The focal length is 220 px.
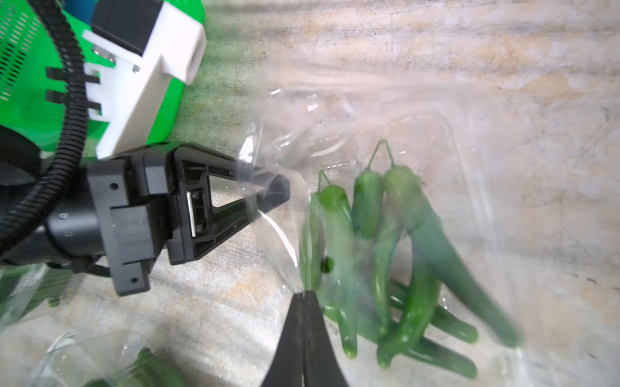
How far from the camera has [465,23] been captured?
0.218 meters

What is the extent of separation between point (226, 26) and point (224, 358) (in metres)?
0.361

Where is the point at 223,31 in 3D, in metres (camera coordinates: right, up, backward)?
(-0.105, 0.191, -0.288)

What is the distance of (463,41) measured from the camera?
215mm

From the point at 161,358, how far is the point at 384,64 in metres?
0.356

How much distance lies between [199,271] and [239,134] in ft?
0.475

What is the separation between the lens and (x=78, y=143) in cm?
11.3

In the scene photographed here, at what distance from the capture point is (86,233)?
0.111m

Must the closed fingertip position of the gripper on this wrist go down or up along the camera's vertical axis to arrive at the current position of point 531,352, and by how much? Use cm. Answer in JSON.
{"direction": "down", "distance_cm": 6.2}

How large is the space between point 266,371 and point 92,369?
136mm

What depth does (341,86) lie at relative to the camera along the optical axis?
0.234m

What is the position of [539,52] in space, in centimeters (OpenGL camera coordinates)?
(21.6, 11.3, -19.7)

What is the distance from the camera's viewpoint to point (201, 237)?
0.120 metres

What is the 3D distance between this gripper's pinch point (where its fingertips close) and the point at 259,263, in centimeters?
13.0

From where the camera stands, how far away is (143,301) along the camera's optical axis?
23.5 cm

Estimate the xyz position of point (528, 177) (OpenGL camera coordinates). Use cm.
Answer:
(18.7, 0.6, -17.9)

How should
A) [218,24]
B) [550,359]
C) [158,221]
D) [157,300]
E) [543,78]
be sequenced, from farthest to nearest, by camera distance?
[218,24]
[157,300]
[543,78]
[550,359]
[158,221]

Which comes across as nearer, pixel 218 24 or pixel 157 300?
pixel 157 300

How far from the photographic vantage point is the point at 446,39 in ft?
0.720

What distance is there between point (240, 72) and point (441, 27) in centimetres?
22.5

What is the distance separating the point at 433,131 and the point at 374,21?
13.5cm

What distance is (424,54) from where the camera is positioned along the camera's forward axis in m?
0.221

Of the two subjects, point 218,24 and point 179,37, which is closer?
point 179,37

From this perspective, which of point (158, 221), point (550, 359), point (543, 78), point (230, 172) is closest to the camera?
point (158, 221)

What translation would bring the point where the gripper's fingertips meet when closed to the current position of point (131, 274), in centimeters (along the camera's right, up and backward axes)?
(-8.3, 1.0, -1.0)

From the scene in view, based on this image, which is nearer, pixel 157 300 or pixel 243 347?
pixel 243 347

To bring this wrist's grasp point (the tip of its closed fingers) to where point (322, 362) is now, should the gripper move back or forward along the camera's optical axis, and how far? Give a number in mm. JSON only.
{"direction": "back", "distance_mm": 35}
